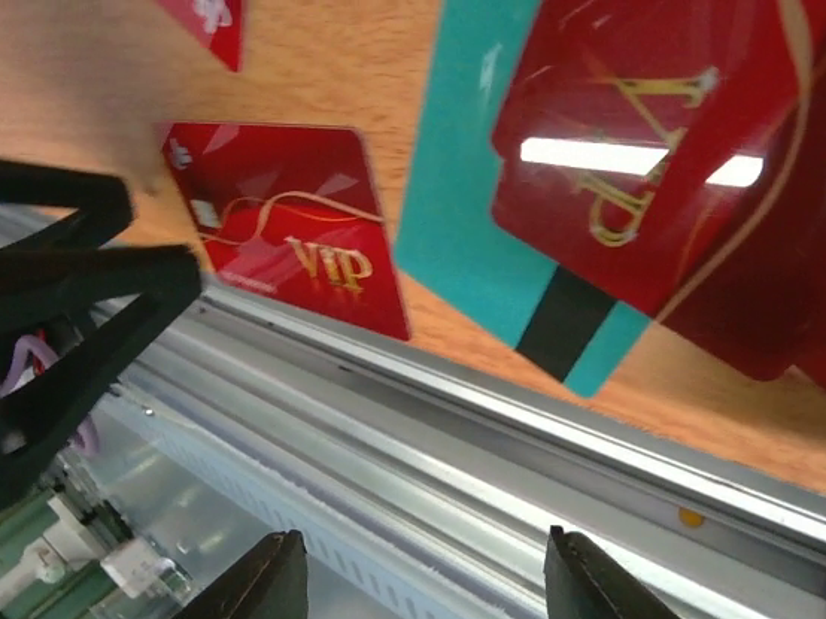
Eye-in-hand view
<question>If the camera's far clipping plane were pulled steadily inward, which of the aluminium rail @ (546, 448) or the red VIP card @ (665, 164) would get clipped first? Return JSON.</question>
<answer>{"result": "the aluminium rail"}</answer>
<question>Does the red VIP card @ (665, 164) fail to be nearer the camera than the aluminium rail @ (546, 448)? Return JSON.</question>
<answer>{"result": "no"}</answer>
<question>If you stood opposite the camera facing the lens, which side is the red VIP card @ (665, 164) on, right or left? Return JSON.</question>
<answer>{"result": "left"}</answer>
<question>Which half of the picture would contain the red VIP card @ (665, 164), left or right, after a flip that keeps the left and right edges where they are? Return JSON.</question>
<answer>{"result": "right"}</answer>
